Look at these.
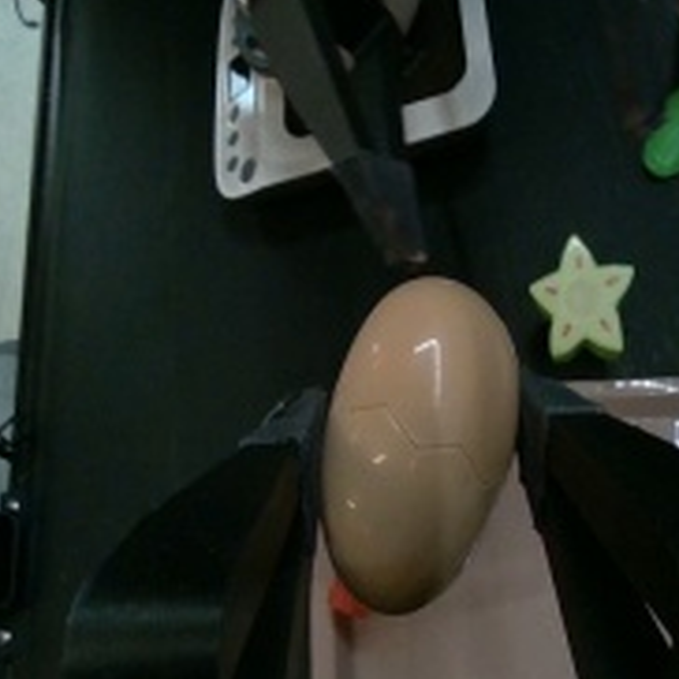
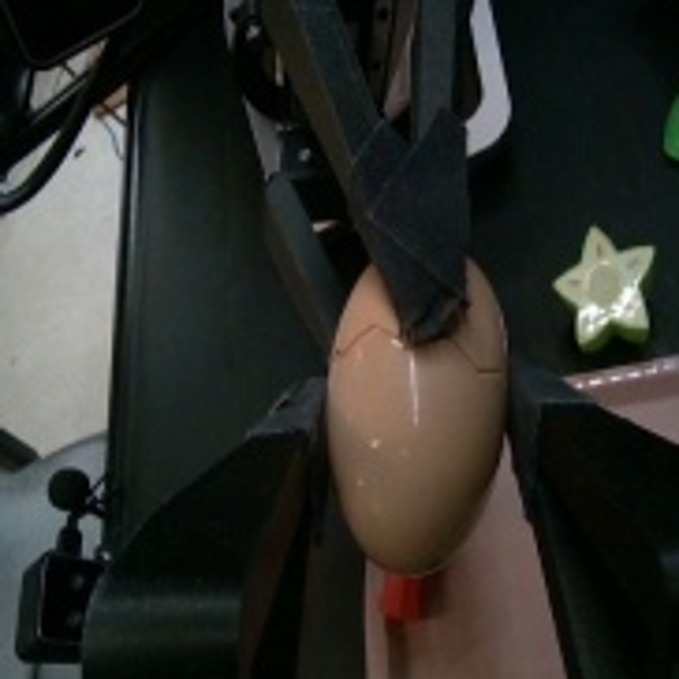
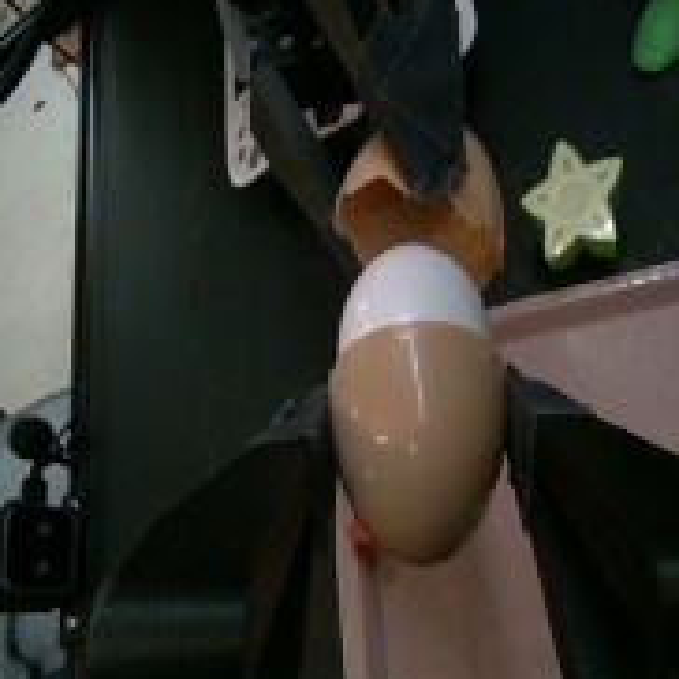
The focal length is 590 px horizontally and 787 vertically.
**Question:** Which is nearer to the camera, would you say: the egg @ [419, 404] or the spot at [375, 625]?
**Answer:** egg @ [419, 404]

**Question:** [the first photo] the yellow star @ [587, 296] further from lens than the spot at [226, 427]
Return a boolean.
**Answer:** False

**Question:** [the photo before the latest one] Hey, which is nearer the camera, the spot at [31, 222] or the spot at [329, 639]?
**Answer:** spot at [329, 639]

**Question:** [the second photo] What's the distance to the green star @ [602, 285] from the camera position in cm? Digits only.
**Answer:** 27.4

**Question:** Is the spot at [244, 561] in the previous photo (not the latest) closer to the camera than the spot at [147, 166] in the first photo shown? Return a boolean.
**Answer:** True

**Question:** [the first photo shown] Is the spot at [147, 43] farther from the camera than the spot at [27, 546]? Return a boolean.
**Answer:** True

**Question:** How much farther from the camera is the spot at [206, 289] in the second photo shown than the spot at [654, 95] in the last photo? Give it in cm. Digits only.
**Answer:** 17.5

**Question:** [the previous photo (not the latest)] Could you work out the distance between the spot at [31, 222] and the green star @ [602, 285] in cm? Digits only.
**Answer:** 237.1

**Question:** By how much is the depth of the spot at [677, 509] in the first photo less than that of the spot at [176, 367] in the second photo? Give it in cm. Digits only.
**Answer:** 37.8

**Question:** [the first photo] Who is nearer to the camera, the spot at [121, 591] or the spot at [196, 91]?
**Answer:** spot at [121, 591]

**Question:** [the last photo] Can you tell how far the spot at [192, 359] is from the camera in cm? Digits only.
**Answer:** 40.2

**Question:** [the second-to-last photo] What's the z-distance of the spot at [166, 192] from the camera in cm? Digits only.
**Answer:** 54.7

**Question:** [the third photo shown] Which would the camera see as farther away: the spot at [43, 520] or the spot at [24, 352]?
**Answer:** spot at [24, 352]

